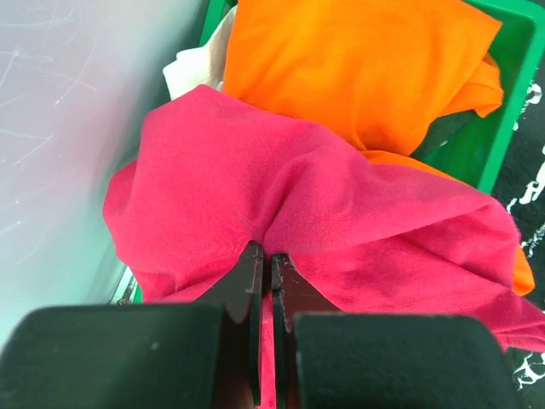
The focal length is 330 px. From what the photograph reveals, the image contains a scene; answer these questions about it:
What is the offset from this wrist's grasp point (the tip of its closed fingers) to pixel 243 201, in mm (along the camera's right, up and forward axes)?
(-12, 22, 2)

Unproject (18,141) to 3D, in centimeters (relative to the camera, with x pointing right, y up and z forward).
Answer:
(-11.8, 3.1, 15.1)

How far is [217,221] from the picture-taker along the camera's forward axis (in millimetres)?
152

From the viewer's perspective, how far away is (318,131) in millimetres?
164

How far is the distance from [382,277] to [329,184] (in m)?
0.050

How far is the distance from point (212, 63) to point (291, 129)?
0.100m

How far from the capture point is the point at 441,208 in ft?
0.440

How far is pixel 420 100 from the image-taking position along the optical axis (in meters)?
0.246

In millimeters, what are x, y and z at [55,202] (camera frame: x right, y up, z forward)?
(-132, 3, 199)

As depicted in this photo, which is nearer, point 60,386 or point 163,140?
point 60,386

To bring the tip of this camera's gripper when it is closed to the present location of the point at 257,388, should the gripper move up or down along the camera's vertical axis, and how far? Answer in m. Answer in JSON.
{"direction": "down", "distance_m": 0.018}

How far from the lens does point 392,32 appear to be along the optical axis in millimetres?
234

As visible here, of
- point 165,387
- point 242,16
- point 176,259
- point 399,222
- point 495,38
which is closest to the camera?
point 165,387

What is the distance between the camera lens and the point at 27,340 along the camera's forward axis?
3.2 cm

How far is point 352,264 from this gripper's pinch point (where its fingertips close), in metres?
0.039

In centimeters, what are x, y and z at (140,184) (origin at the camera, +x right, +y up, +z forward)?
(-6.7, 1.2, 16.8)

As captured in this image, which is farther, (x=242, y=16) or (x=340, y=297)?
(x=242, y=16)

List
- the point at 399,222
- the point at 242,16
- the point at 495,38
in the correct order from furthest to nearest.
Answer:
the point at 495,38 → the point at 242,16 → the point at 399,222

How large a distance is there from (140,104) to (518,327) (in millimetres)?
251

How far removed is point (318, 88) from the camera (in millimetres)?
227

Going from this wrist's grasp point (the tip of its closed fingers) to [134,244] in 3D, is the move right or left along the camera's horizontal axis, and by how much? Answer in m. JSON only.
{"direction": "left", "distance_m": 0.068}

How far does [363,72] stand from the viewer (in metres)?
0.232

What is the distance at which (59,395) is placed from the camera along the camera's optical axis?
2.9cm

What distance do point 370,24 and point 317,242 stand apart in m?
0.183

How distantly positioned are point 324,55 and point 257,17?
52mm

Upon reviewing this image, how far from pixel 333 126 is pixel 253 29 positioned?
84 mm

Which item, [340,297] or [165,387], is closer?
[165,387]
